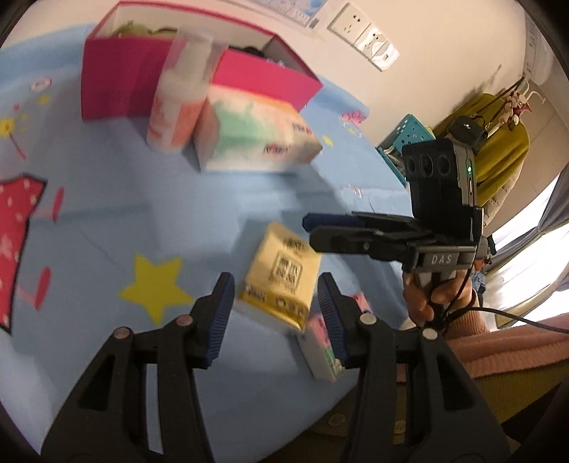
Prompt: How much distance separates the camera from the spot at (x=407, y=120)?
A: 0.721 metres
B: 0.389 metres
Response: A

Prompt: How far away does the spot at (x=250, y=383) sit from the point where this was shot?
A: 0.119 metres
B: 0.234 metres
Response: A

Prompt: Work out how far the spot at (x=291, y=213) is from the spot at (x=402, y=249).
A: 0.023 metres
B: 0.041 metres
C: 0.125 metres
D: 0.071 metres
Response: C

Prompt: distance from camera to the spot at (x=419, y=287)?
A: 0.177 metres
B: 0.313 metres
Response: A

